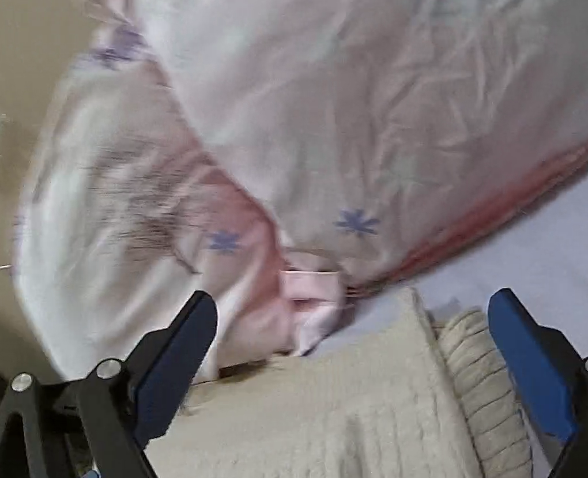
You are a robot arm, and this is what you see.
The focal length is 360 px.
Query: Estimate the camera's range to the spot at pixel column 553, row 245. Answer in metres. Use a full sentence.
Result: Looking through the camera, the spot at pixel column 553, row 245 is about 0.166 metres away.
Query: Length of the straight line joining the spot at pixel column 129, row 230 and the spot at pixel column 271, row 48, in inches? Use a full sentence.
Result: A string stretched from the spot at pixel column 129, row 230 to the spot at pixel column 271, row 48 would measure 8.3 inches.
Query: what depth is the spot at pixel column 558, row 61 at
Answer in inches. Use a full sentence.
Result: In camera coordinates, the spot at pixel column 558, row 61 has a depth of 5.0 inches.
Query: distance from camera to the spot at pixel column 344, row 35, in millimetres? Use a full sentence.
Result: The spot at pixel column 344, row 35 sits 157 millimetres from the camera.
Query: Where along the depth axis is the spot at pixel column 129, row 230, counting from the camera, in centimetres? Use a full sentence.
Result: The range from the camera to the spot at pixel column 129, row 230 is 30.2 centimetres.
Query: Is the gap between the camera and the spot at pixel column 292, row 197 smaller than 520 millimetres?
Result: yes
